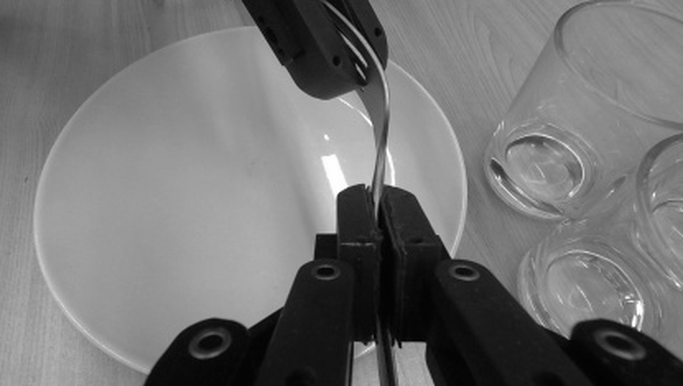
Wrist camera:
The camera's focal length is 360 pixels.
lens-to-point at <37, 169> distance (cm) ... 19.3
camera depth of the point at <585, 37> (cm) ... 16.4
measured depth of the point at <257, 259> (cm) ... 16.8
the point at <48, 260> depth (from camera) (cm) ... 14.4
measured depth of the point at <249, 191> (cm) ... 18.5
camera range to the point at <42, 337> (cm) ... 15.2
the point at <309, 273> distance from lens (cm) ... 6.9
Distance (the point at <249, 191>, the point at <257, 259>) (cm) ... 3.7
